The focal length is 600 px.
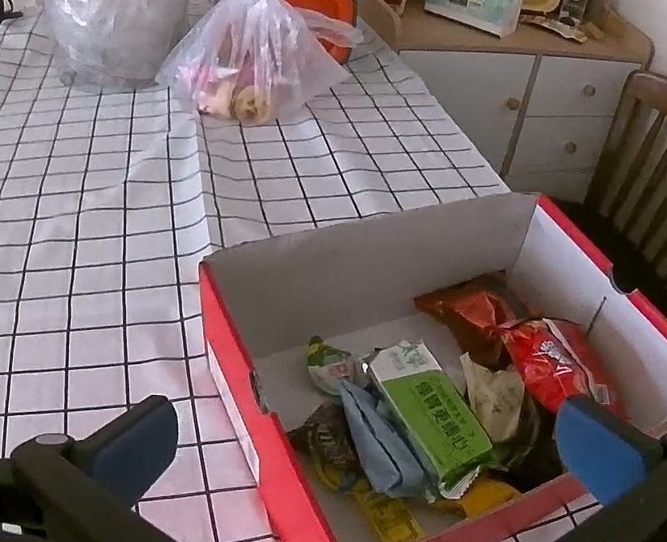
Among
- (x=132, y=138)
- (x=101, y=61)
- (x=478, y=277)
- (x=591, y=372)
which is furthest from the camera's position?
(x=101, y=61)

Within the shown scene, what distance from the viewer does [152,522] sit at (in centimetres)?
34.0

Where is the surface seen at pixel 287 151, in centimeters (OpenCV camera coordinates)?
(-5.3, -13.5, 67.1)

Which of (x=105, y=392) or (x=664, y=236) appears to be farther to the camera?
(x=664, y=236)

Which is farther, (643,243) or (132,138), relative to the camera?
(643,243)

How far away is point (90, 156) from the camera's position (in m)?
0.626

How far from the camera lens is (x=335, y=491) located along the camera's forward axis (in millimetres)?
368

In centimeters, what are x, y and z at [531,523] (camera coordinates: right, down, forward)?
(12.6, 16.5, 34.9)

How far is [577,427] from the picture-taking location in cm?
11.5

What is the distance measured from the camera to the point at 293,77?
26.80 inches

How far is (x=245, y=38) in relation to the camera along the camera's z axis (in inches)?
25.82

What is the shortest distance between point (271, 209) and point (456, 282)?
0.654ft

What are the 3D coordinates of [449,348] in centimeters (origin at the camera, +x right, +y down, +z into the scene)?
(9.3, 6.2, 47.4)

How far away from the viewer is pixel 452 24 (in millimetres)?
1008

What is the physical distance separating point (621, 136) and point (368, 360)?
0.981 metres

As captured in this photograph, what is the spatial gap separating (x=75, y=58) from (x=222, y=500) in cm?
62.3

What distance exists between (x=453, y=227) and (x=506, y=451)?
0.567 feet

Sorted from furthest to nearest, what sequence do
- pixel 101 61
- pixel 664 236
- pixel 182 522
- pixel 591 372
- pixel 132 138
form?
pixel 664 236
pixel 101 61
pixel 132 138
pixel 591 372
pixel 182 522

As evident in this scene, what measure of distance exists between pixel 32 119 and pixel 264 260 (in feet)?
1.571

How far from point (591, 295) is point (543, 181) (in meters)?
0.847

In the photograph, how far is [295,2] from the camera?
71.8 centimetres

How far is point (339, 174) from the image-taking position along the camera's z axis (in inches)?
25.37

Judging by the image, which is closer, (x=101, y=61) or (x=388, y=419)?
(x=388, y=419)
